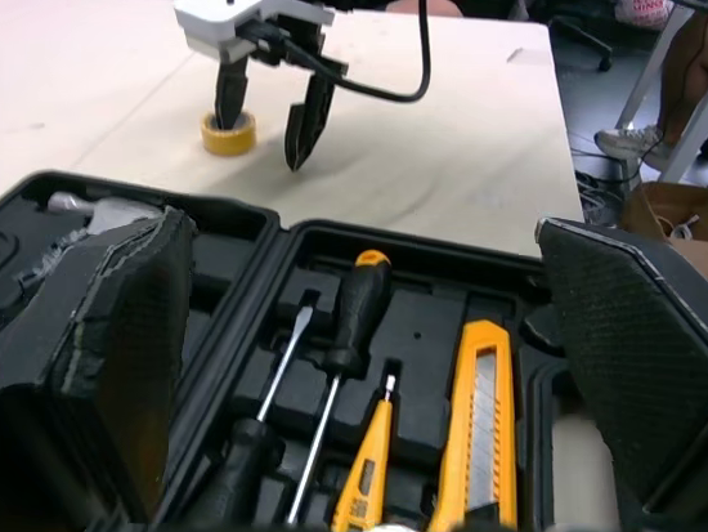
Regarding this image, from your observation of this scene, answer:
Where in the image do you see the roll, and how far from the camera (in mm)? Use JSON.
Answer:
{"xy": [228, 135], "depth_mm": 401}

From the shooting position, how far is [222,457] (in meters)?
0.21

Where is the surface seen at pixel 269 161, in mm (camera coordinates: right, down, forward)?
(-69, -84, 409)

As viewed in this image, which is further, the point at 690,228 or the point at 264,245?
the point at 690,228

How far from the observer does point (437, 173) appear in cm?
40.7

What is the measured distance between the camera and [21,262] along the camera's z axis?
287 mm

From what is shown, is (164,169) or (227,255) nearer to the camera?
(227,255)

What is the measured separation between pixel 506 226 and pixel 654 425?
30.9 centimetres

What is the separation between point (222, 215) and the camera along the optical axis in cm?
31.5

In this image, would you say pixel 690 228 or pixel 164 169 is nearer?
pixel 164 169

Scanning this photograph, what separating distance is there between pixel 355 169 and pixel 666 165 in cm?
107.6

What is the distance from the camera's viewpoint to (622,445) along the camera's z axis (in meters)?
0.07

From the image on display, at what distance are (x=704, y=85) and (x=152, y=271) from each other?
1.42 metres

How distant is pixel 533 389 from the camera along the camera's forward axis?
0.23 meters

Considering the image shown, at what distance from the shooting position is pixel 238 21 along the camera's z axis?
11.59 inches

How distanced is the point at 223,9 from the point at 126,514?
0.29 m

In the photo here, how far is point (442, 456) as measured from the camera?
0.21m

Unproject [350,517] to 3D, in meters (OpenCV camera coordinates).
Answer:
(-0.001, 0.098, 0.194)
